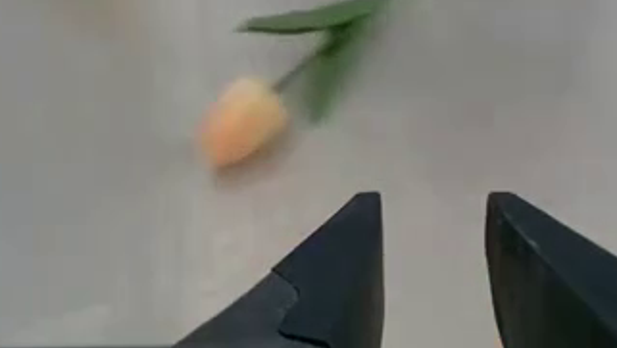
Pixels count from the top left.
Need depth of point 325,175 from the camera.

31.9 cm

Where along the depth axis is point 200,285, counting from the camera?

28.9 cm

Compare point 346,91 with point 250,241: which one is closer to the camera?

point 250,241

So how far away from us is point 560,129 in this picture?

32.2 cm

How far apart, point to point, are point 127,189 and point 250,241?

7.1 cm

Tell me the distance from the camera to point 129,189.

32.4 cm

